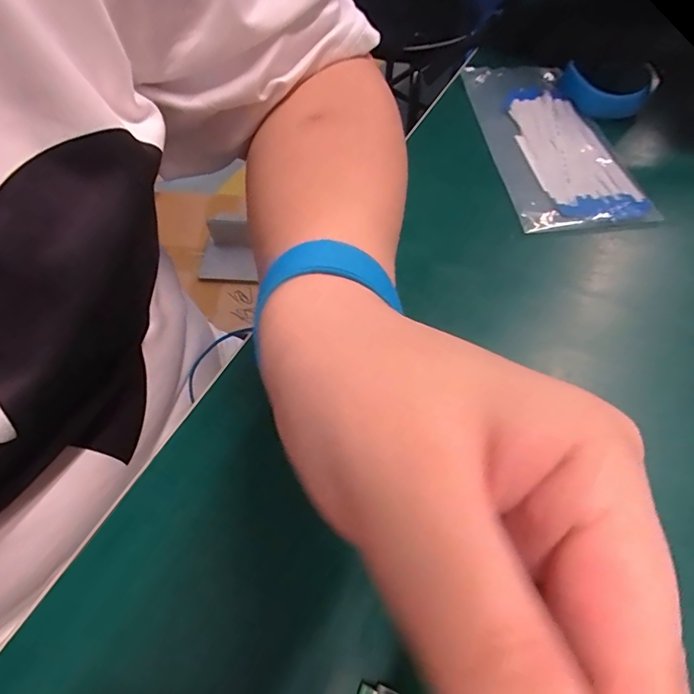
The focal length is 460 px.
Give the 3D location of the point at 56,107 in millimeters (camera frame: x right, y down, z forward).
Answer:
(-90, -74, 142)

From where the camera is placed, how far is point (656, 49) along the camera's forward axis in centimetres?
25.3

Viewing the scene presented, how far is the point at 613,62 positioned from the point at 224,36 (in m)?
0.234

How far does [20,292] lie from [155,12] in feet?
0.410

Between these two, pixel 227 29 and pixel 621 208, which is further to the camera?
pixel 621 208

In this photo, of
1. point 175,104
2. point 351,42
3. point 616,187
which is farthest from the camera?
point 616,187

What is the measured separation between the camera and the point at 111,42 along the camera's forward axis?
16.2cm

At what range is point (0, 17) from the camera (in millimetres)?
128

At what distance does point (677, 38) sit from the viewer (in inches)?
9.02

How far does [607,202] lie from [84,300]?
269 millimetres

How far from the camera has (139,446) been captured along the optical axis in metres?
0.246

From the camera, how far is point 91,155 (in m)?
0.151

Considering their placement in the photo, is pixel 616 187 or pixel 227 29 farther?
pixel 616 187

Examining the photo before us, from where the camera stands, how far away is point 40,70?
0.137m

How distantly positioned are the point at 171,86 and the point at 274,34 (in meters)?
0.051

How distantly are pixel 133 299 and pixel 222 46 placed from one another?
0.114m

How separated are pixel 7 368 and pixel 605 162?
0.325m

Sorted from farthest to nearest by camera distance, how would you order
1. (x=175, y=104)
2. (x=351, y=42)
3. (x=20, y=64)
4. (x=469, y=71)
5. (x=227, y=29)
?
(x=469, y=71) > (x=351, y=42) > (x=175, y=104) > (x=227, y=29) > (x=20, y=64)

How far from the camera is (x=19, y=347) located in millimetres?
144

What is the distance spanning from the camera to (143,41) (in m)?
0.189

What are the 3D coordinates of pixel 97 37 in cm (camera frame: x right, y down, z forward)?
(-8.6, -10.7, 15.8)

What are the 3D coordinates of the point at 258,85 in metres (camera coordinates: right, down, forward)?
(-0.041, -0.120, 0.210)

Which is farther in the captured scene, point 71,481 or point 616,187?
point 616,187
